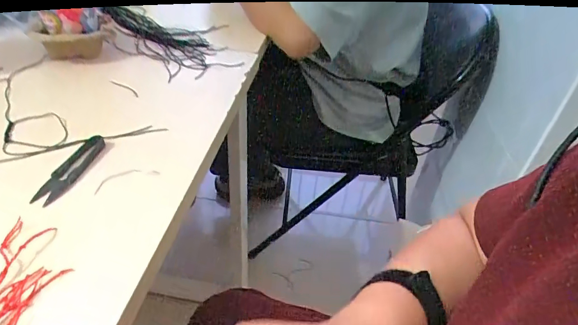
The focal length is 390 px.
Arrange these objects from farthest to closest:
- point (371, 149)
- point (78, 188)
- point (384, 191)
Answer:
1. point (384, 191)
2. point (371, 149)
3. point (78, 188)

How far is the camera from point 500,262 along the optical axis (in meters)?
0.262

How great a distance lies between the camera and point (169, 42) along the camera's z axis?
73.2cm

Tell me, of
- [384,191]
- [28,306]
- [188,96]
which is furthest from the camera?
[384,191]

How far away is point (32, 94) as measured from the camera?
2.041 ft

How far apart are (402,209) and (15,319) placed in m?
0.916

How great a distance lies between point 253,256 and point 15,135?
0.879 meters

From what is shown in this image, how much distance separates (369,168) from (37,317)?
84.3 cm

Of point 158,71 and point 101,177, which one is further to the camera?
point 158,71

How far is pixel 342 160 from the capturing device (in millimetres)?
978

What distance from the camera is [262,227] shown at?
131.4cm

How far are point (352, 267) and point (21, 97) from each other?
1.325 metres

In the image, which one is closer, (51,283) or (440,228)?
(51,283)

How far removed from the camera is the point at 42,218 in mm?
370

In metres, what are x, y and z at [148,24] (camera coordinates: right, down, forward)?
(-0.273, -0.268, 0.763)

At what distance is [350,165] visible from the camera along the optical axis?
100.3 cm

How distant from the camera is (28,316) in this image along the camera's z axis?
29.2 centimetres

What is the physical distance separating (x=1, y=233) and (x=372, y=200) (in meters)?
1.289

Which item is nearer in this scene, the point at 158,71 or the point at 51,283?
the point at 51,283

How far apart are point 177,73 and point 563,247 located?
0.530m

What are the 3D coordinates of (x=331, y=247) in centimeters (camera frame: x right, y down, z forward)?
(17.0, 34.1, 157.8)

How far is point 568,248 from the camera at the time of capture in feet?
0.822

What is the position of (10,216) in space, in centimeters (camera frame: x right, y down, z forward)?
(-25.3, 4.9, 35.7)
